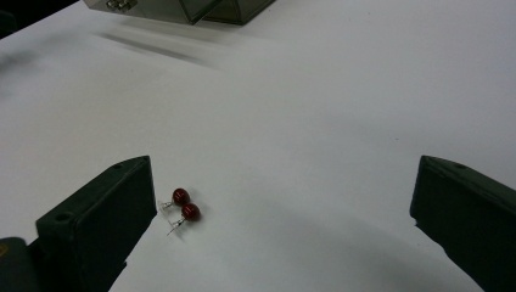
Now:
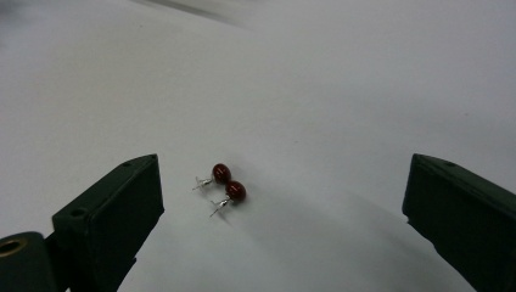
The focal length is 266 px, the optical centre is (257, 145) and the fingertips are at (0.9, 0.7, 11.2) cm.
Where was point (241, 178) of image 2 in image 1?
[199, 200]
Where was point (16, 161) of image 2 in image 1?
[11, 190]
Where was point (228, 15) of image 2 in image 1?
[205, 58]
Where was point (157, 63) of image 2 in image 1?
[141, 102]
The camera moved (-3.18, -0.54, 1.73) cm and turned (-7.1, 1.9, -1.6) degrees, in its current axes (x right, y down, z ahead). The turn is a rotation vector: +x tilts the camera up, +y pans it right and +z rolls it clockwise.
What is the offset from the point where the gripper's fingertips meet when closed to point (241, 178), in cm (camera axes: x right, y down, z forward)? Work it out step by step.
In image 1: (199, 200)
Lens distortion: small
Corrected for the turn = (199, 200) rotated by (7.1, -1.9, 1.6) degrees = (190, 165)
Parallax in x = 190 - 241 = -51 px
Pixels from centre = 190 - 257 = -67 px
Depth = (focal length · move right - pixels from centre · move ahead) / parallax = (266 · (-3.18) - (-67) · 1.73) / (-51) = (-845.88 - (-115.91)) / (-51) = -729.97 / (-51) = 14.3 cm
Right of the camera = (x - centre x) · depth / focal length = (241 - 257) · 14.3 / 266 = -0.9 cm
Down from the camera = (y - centre y) · depth / focal length = (178 - 145) · 14.3 / 266 = 1.8 cm
From the fingertips = (right, down, depth) - fingertips = (-0.9, 1.8, 14.3) - (0.9, 0.7, 11.2) = (-1.8, 1.1, 3.1) cm
Between the fingers? no
